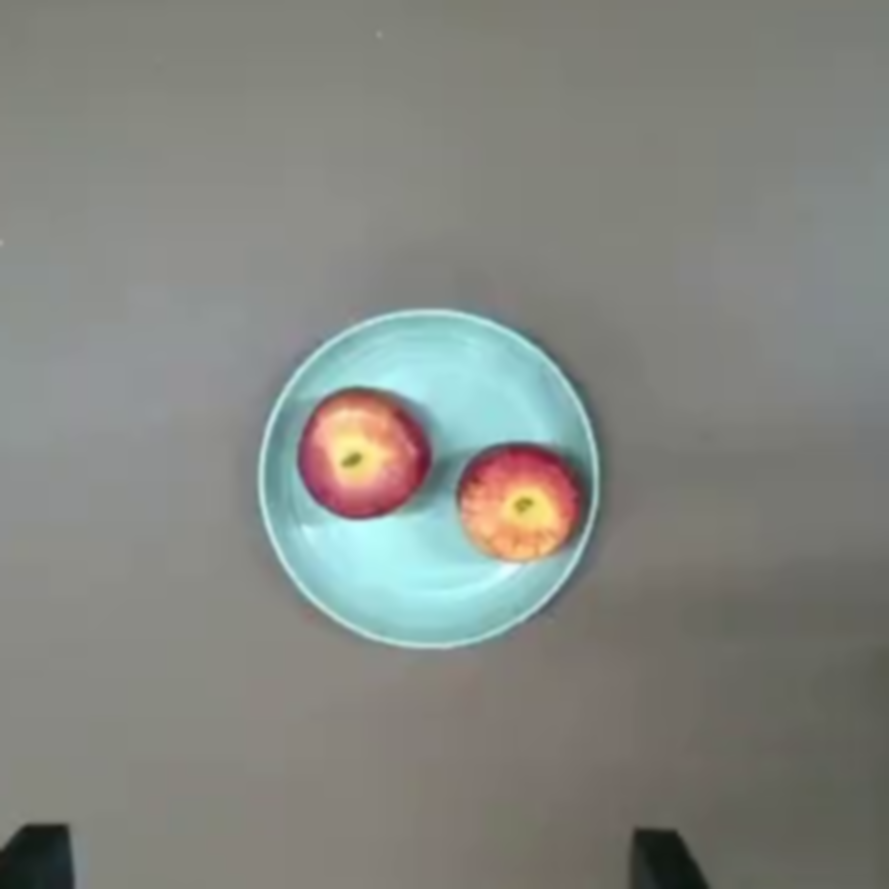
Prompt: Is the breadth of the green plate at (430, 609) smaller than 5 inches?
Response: no

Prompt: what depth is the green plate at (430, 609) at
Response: about 22.9 inches

